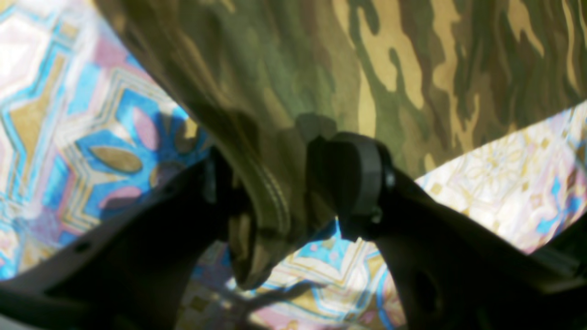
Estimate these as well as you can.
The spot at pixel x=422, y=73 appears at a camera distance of 12.6 centimeters.
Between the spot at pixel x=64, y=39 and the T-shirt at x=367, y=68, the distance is 11.4 centimeters.
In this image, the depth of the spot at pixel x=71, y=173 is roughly 8.6 centimeters.
